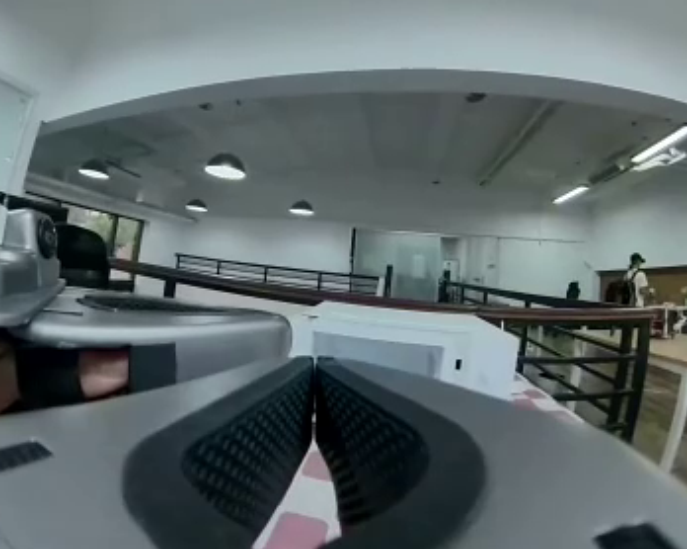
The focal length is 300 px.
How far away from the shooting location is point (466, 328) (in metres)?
0.636

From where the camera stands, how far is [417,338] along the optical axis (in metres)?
0.628

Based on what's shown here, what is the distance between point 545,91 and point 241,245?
21.776 feet

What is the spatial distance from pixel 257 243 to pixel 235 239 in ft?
1.927

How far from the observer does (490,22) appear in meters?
1.213

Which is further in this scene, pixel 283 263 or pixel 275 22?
pixel 283 263

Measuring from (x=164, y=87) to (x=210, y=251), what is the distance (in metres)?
5.837

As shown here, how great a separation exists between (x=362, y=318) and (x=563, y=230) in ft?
21.911

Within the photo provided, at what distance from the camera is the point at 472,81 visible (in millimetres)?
1321

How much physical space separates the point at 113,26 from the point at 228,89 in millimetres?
1750

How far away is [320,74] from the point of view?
54.69 inches

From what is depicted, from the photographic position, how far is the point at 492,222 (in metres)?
5.785

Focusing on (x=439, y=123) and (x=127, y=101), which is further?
(x=439, y=123)

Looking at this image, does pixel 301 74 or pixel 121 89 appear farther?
pixel 121 89

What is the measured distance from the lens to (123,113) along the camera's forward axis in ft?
5.989

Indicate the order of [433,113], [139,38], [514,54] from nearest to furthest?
1. [514,54]
2. [139,38]
3. [433,113]

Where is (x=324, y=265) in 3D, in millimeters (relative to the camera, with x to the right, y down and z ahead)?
(-411, -188, 6615)

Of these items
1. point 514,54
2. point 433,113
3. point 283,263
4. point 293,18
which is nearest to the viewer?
point 514,54

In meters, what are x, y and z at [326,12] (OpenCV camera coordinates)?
(-0.077, -1.556, 1.365)

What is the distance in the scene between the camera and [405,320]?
703 millimetres

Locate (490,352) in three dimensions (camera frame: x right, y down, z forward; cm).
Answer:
(29.1, 16.2, 57.5)

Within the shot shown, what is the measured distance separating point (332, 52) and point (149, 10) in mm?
1872

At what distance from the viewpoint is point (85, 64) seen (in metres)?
1.758
